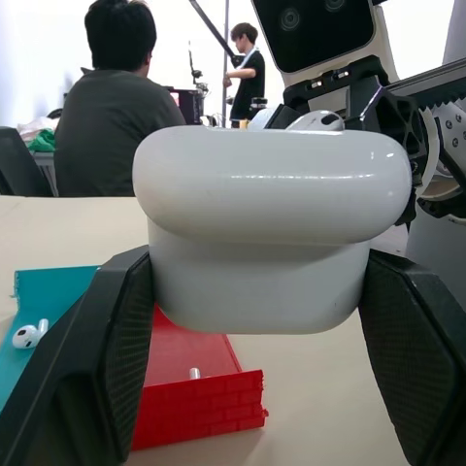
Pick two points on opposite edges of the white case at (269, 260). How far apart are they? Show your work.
Actual size ≈ 4.6 cm
Endpoints: (268, 333), (273, 130)
Apparent size = √((273 − 268)² + (333 − 130)²) = 203 px
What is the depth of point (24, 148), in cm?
113.1
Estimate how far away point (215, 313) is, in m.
0.088
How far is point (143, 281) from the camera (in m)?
0.086
